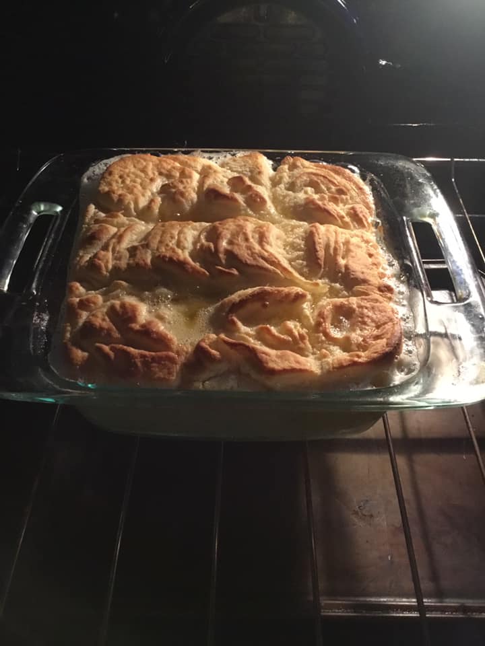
[request] distance camera the baking dish handle at (450,247)
I need it in cm. Use a full sentence.
[reply] In this image, the depth of the baking dish handle at (450,247) is roughly 54 cm.
